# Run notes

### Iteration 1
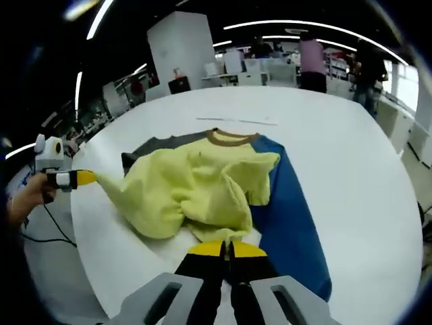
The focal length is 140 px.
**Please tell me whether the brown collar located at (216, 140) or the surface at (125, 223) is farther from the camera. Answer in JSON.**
{"result": "brown collar located at (216, 140)"}

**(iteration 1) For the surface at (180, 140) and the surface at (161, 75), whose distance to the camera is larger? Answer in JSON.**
{"result": "surface at (161, 75)"}


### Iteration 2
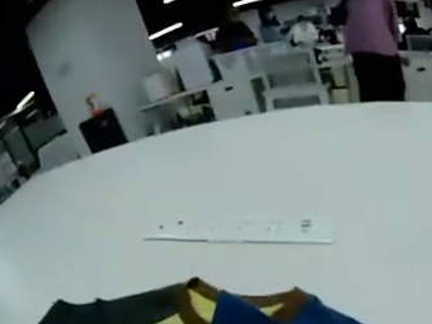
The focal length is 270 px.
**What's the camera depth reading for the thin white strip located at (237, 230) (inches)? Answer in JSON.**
{"result_in": 14.3}

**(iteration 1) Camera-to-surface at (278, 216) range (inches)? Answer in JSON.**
{"result_in": 6.8}

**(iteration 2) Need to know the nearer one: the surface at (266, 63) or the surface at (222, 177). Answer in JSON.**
{"result": "surface at (222, 177)"}

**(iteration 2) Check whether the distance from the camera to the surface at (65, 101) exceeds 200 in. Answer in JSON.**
{"result": false}

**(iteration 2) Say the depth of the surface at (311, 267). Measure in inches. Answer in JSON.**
{"result_in": 10.5}

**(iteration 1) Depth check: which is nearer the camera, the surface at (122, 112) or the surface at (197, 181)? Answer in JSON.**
{"result": "surface at (197, 181)"}

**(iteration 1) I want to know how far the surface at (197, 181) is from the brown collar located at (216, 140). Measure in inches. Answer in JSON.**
{"result_in": 6.6}

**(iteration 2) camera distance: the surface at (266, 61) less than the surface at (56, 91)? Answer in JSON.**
{"result": true}

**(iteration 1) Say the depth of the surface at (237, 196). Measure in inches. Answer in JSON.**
{"result_in": 5.0}

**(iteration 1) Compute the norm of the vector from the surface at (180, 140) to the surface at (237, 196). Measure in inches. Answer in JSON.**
{"result_in": 12.5}

